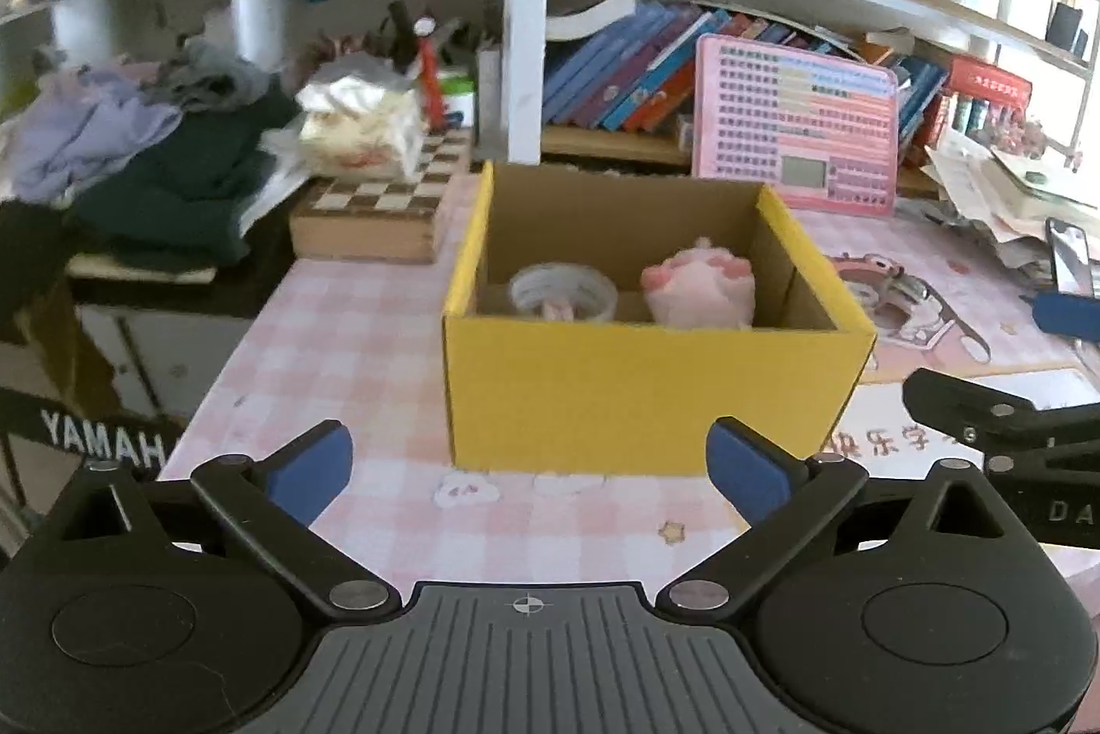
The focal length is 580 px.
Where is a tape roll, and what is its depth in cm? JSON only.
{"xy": [562, 292], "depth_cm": 47.2}
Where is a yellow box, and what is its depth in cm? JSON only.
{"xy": [646, 402], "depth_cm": 31.1}
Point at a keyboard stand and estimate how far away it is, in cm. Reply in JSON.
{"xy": [102, 441], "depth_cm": 79.5}
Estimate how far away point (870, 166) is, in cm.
70.3
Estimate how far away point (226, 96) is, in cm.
57.4
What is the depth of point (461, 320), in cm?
28.1
